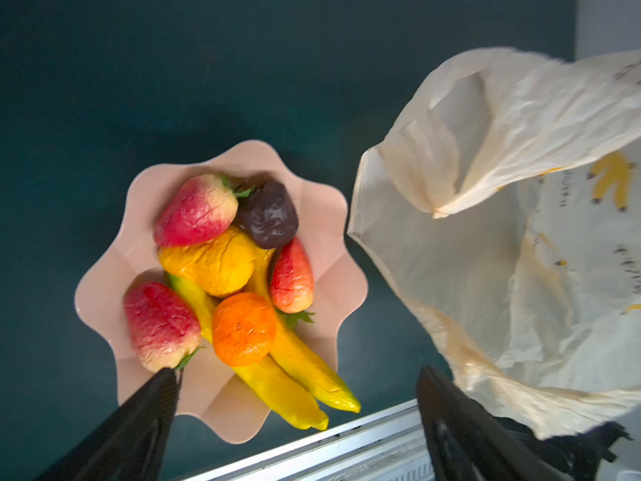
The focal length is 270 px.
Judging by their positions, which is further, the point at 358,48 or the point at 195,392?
the point at 358,48

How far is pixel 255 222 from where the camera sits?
0.772ft

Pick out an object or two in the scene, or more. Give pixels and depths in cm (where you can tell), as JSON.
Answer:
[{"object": "pink scalloped plate", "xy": [103, 287], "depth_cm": 19.8}, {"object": "fruits", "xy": [224, 267], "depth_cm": 22.3}, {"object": "plastic bag", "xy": [478, 271]}]

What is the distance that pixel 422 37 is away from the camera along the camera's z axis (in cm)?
40.0

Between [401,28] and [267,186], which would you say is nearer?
[267,186]

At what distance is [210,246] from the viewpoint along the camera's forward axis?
0.742 feet

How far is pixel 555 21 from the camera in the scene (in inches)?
21.49

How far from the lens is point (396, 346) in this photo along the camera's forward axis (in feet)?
1.338

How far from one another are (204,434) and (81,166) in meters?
0.287

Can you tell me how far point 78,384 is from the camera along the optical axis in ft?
0.768

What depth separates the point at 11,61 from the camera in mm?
201

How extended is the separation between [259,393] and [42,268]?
22.2cm

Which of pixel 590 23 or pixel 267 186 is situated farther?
pixel 590 23

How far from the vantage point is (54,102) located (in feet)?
0.707

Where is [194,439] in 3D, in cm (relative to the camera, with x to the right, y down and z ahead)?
(-13.9, 20.4, 28.7)

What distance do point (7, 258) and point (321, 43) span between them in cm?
38.1

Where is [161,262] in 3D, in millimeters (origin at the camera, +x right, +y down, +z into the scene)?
(-141, 18, 226)

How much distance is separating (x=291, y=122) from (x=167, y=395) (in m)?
0.292
